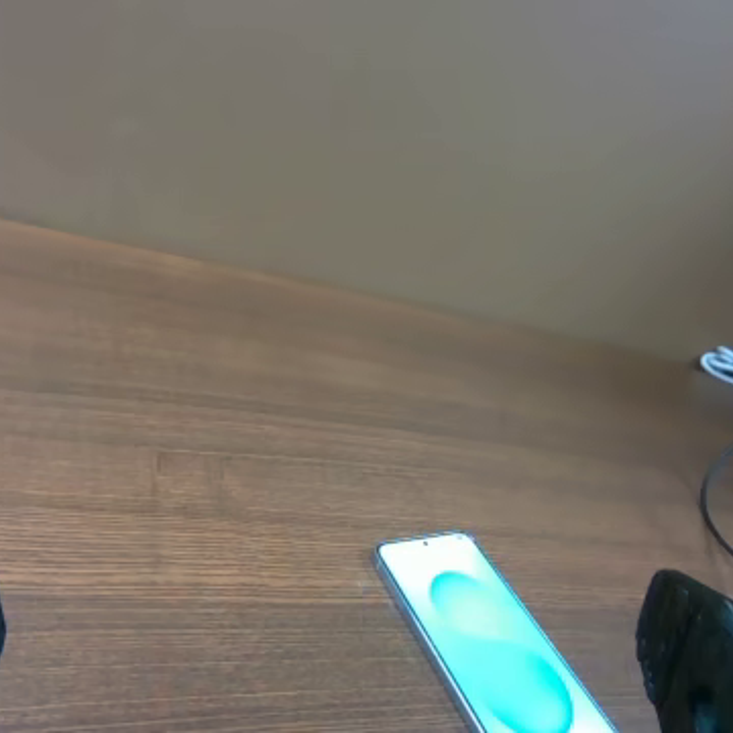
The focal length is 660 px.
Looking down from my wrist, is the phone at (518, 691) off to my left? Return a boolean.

False

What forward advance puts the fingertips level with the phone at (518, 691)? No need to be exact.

Looks like 14cm.

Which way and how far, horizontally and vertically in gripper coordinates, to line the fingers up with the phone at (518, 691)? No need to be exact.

Go 9cm right and 20cm down.

